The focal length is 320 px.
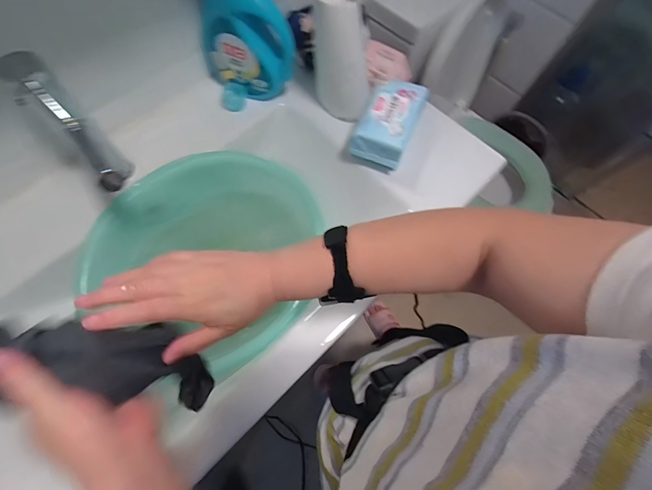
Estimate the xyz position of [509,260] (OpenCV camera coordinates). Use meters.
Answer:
(0.138, 0.012, 0.243)

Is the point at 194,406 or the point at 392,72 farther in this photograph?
the point at 392,72

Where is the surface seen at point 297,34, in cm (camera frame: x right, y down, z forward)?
(-5.2, -37.4, 57.3)

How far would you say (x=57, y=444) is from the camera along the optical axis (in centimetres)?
23.3

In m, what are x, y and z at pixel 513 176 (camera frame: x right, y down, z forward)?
(0.690, -0.253, 1.182)

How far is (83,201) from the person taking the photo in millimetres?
542

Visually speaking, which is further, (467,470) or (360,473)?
(360,473)

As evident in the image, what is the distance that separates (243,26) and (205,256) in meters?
0.379

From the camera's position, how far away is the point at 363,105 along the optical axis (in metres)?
0.530

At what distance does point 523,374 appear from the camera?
0.201m

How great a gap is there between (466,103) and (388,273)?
43.27 inches

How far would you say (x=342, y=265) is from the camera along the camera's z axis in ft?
0.998

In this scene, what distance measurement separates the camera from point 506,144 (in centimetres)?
117.4

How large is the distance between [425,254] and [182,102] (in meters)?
0.542

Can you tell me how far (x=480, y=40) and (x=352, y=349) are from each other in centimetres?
114.1

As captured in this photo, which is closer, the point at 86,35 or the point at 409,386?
the point at 409,386

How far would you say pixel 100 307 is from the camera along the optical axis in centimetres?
26.5

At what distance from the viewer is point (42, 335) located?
0.259 metres

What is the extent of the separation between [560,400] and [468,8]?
84.7cm

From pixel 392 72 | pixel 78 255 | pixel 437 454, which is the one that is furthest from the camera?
pixel 392 72

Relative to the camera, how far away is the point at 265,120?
621mm

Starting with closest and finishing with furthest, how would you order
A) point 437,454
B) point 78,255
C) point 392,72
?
point 437,454, point 78,255, point 392,72

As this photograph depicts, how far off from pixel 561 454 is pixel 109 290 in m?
0.337
